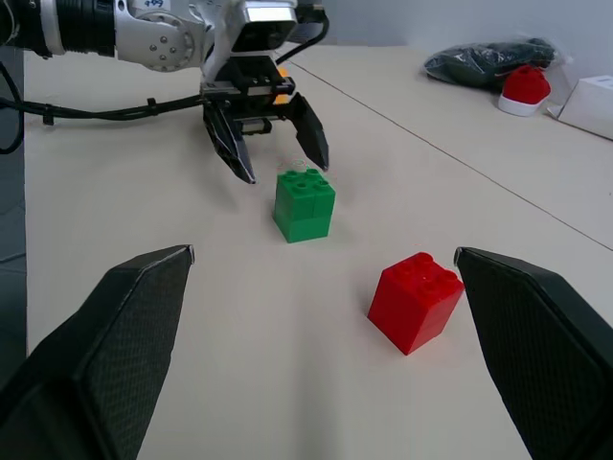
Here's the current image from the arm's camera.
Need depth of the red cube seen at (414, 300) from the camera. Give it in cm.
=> 17.9cm
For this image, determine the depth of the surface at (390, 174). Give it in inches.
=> 13.8in
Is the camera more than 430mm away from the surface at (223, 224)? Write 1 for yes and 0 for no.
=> 0
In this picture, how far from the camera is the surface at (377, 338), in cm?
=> 19.9cm
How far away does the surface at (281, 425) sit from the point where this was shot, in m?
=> 0.156m
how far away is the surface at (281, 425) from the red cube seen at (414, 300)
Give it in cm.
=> 8.1cm
